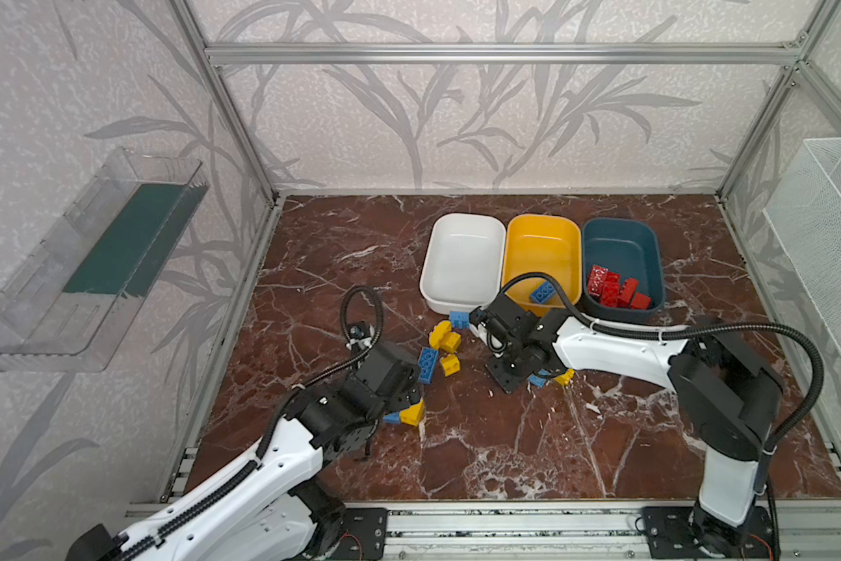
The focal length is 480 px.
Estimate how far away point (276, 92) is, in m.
1.045
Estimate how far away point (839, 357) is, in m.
0.739
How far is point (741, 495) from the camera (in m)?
0.582
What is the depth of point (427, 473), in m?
0.812
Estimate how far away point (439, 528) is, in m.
0.762
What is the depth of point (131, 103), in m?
0.792
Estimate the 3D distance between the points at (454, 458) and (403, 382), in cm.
27.3
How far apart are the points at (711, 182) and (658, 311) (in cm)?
46.0
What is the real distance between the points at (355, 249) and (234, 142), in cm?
36.8
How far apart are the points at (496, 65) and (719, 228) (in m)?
0.663
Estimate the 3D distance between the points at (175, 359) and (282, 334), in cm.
18.9
